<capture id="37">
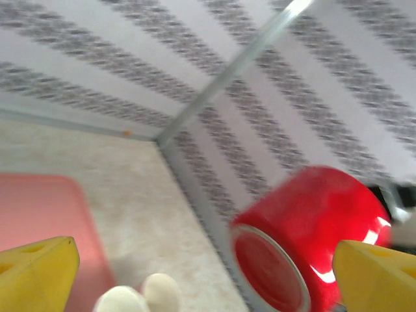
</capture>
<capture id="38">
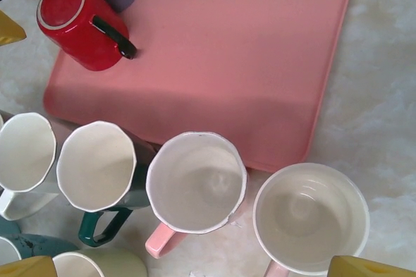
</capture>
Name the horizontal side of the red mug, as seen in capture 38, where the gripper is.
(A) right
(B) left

A

